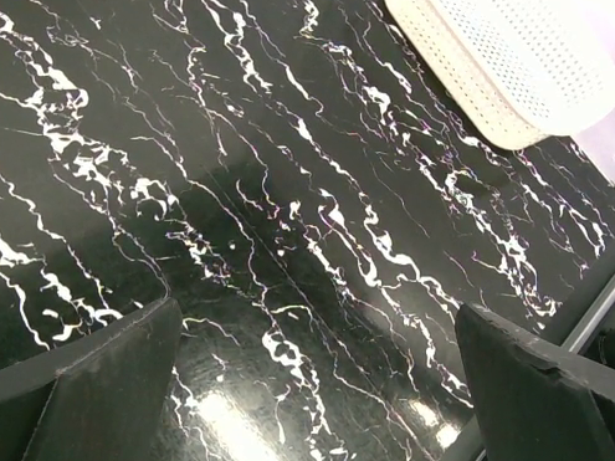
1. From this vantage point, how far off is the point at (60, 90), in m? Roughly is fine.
That's 0.48 meters.
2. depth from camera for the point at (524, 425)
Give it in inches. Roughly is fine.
4 inches or so.
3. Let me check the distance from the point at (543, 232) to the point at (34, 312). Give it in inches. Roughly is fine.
~23 inches
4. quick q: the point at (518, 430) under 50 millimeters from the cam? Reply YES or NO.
NO.
